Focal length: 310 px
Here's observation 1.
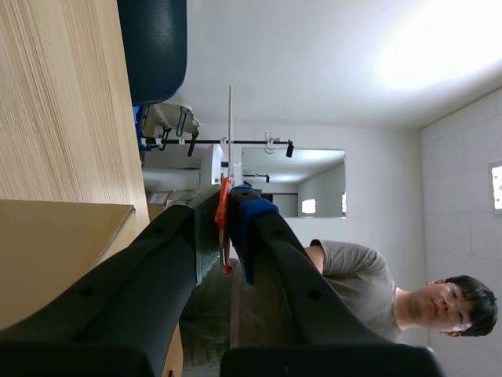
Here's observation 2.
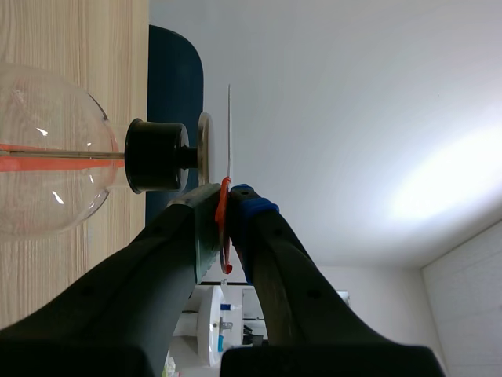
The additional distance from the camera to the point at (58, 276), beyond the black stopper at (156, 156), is 155 mm.
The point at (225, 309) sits 2327 mm from the camera.
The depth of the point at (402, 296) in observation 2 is 2376 mm.
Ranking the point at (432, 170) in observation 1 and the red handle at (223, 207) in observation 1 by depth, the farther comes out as the point at (432, 170) in observation 1.
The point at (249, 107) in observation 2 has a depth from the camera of 1139 mm.
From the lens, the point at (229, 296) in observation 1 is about 1135 mm away.
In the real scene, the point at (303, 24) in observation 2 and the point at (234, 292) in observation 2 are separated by 2076 mm, point to point.
